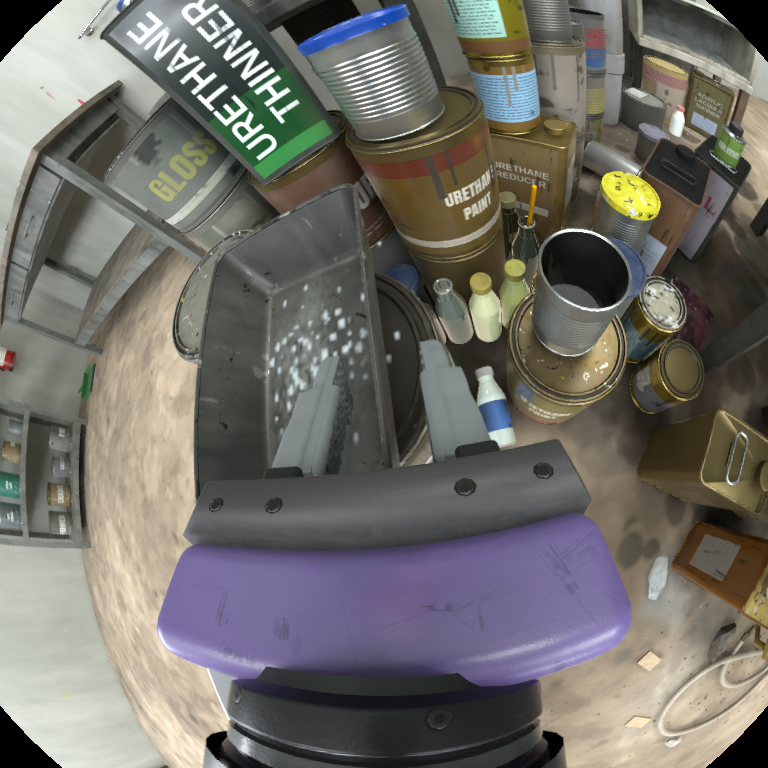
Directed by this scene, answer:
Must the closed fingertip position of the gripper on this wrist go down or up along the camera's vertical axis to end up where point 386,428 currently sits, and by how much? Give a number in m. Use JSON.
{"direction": "down", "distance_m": 0.022}

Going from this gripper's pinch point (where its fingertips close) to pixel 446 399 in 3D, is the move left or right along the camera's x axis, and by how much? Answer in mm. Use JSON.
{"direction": "right", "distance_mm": 21}

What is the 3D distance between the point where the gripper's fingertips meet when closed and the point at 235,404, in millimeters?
105

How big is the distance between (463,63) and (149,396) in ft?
6.527

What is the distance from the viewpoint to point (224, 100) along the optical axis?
171mm

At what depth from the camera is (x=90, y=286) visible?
1418mm

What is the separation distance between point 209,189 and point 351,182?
199 millimetres

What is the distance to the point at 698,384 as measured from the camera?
0.262 meters

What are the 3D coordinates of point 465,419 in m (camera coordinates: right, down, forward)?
(0.025, 0.011, 0.090)

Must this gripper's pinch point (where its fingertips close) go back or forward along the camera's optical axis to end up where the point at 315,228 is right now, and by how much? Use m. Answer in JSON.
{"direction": "forward", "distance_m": 0.033}

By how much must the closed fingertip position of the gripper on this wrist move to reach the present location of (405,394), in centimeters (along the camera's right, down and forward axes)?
(1.2, 1.2, 1.9)

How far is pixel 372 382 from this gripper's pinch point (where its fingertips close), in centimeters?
2.5

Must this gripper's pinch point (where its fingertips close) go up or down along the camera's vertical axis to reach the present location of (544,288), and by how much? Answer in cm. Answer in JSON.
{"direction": "up", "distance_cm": 7.7}

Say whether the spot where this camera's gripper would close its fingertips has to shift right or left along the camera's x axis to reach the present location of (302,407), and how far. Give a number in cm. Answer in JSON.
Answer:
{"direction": "left", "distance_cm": 3.2}

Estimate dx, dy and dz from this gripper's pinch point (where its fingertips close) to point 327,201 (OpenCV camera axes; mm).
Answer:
(-37, -112, 15)

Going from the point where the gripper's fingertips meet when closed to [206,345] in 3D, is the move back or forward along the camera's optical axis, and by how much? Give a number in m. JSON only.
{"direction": "forward", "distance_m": 0.022}

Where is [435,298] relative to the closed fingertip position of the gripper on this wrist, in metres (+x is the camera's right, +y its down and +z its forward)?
(0.096, -0.153, 0.389)

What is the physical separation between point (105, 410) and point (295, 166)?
6.011 feet

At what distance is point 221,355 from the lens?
18.3 centimetres

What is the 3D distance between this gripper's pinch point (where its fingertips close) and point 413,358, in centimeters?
3.0
